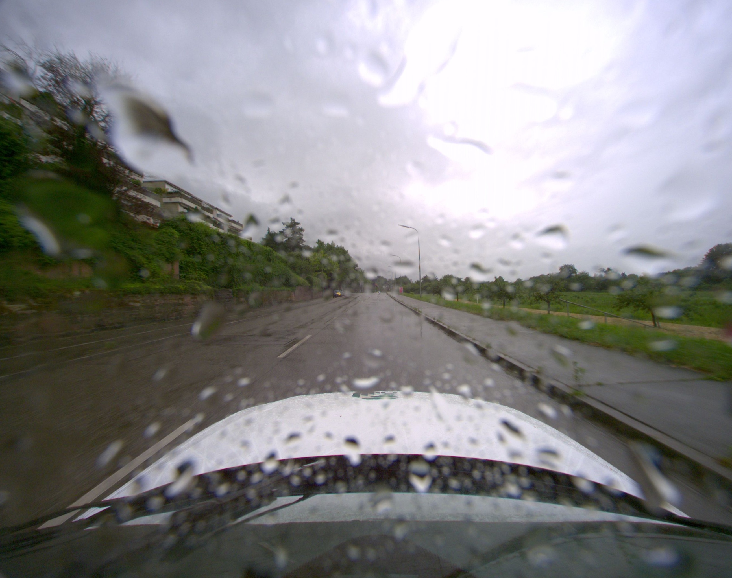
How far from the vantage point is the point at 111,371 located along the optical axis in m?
5.22

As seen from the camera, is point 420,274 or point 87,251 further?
point 420,274

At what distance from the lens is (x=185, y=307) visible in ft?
45.4

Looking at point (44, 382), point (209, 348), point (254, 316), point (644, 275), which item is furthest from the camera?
point (644, 275)

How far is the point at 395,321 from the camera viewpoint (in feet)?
41.4

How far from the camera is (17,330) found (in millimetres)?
7271

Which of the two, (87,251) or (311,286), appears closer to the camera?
(87,251)

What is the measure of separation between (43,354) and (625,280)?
90.3 ft

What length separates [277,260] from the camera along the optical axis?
99.3 ft

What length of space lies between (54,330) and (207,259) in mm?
11332

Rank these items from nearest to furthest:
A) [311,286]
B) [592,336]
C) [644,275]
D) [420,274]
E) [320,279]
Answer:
[592,336]
[644,275]
[420,274]
[311,286]
[320,279]

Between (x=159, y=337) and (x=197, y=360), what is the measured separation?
12.6ft

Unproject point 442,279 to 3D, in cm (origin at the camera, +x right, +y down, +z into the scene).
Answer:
(1893, -204, 7212)

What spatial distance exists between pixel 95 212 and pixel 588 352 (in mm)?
17649

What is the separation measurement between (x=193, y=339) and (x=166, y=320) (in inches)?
203

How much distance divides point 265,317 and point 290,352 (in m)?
9.85

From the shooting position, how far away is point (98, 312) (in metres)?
9.45

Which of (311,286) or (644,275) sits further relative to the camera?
(311,286)

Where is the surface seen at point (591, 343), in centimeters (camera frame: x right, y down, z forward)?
(494, 124, 614)

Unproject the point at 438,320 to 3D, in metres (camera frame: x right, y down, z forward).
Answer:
(2.86, 1.39, 11.59)

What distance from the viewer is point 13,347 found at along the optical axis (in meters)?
6.97

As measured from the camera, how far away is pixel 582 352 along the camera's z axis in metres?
5.47

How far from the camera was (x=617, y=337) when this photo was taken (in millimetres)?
5842
